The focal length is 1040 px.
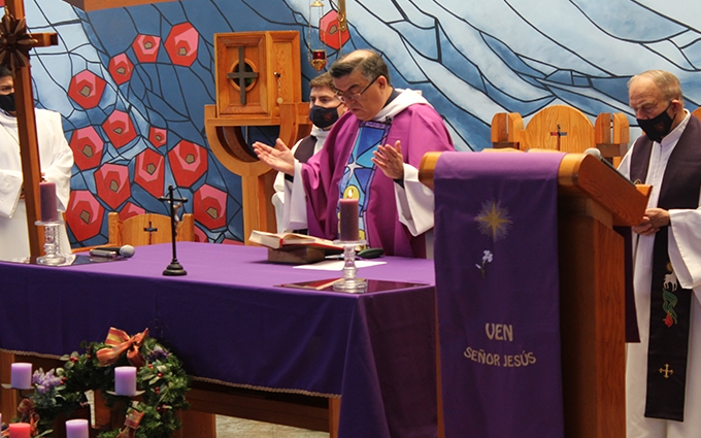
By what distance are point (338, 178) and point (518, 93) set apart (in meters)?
1.94

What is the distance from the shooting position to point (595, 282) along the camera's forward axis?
8.33 feet

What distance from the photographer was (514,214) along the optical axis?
2.60m

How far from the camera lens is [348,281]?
137 inches

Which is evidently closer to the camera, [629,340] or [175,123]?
[629,340]

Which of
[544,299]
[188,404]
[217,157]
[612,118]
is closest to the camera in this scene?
[544,299]

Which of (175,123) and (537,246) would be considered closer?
(537,246)

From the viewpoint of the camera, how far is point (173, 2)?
25.7ft

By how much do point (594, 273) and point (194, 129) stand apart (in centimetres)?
570

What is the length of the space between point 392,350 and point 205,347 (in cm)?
81

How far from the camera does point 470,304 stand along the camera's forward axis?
2.69 metres

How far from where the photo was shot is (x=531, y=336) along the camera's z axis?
2590mm

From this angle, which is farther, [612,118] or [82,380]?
[612,118]

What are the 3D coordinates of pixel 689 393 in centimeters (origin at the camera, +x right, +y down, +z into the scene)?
(154, 79, 476)

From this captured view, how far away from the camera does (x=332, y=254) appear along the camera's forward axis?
444cm

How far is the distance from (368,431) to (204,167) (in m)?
4.85

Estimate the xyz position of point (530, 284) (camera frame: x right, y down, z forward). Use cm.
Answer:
(44, 16, 258)

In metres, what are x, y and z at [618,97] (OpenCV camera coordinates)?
(1.59, -0.72, 6.21)

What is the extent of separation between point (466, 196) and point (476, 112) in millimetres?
4068

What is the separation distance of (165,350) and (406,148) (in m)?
1.57

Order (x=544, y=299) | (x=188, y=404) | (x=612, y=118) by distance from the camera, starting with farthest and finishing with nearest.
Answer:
(x=612, y=118) → (x=188, y=404) → (x=544, y=299)

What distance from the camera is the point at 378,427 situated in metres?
3.28

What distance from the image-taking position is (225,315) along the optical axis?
3771 millimetres
